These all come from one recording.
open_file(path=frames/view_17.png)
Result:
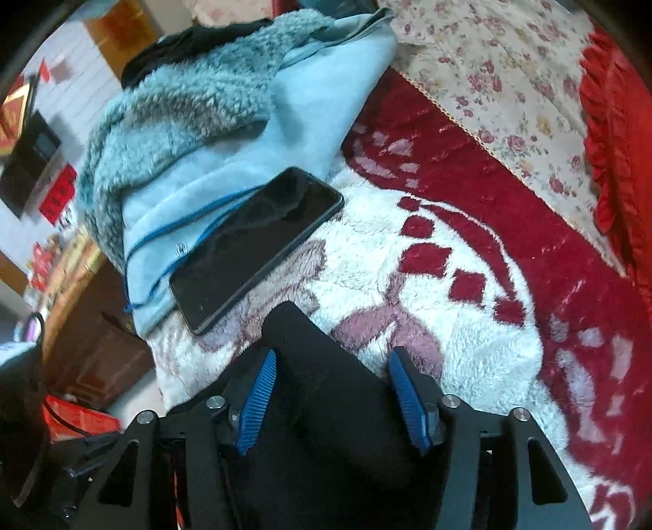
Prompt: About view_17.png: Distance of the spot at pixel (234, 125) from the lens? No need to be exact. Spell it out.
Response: Eighteen centimetres.

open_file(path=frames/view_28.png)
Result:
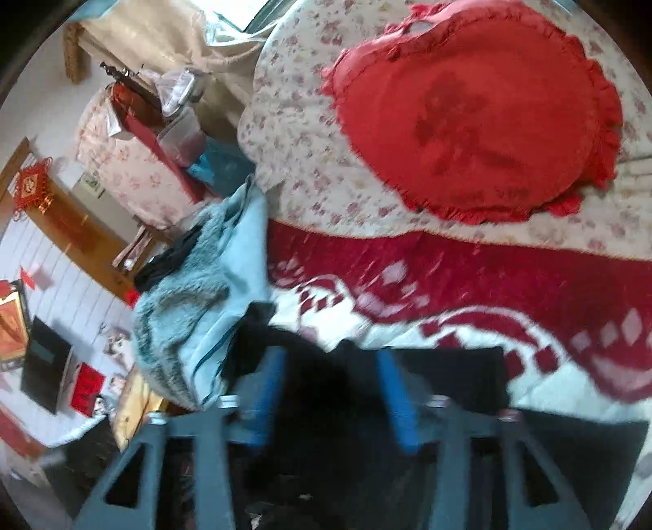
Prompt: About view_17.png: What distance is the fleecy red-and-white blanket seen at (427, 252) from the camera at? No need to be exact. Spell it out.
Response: Fifteen centimetres.

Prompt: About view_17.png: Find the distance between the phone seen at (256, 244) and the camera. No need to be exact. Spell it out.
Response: Nineteen centimetres.

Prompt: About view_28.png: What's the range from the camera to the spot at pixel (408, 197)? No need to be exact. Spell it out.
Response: Thirty-six centimetres.

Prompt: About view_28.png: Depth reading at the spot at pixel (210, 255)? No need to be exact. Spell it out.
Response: Forty-seven centimetres.

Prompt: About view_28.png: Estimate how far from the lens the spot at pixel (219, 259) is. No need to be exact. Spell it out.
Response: Forty-nine centimetres.

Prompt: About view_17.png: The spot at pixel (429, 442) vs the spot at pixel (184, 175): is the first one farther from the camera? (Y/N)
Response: N.

